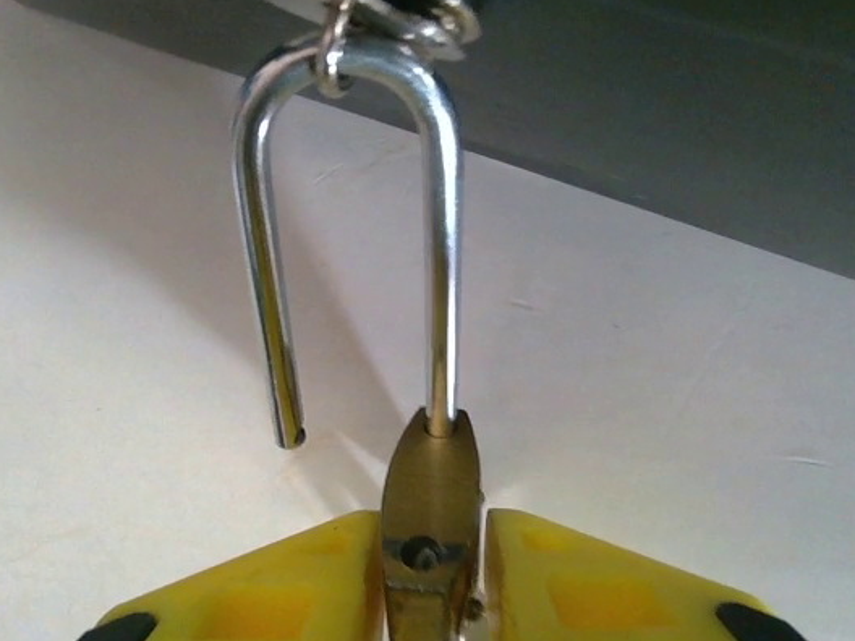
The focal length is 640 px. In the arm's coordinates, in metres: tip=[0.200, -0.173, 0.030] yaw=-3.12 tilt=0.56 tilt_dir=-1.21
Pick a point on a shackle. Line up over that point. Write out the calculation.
Shackle: pixel (368, 57)
Going straight down, the gripper lands at: (432, 543)
Gap right in the picture ≈ 0.001 m
Gap up in the picture ≈ 0.058 m
Picture right, in the arm's axes = (cos(yaw), sin(yaw)) = (cos(-3.12), sin(-3.12)) = (-1.000, -0.022)
Picture up, in the arm's axes = (-sin(yaw), cos(yaw)) = (0.022, -1.000)
Move = gap right × picture right + gap up × picture up = 0.001 × (-1.000, -0.022) + 0.058 × (0.022, -1.000) = (0.000, -0.058) m
New position = tip + move = (0.200, -0.173) + (0.000, -0.058) = (0.200, -0.231) m
Distance to move = √(0.000² + (-0.058)²) = 0.058 m
Lined up to begin with (within 0.02 m)? 0.058 ≥ 0.02, so no
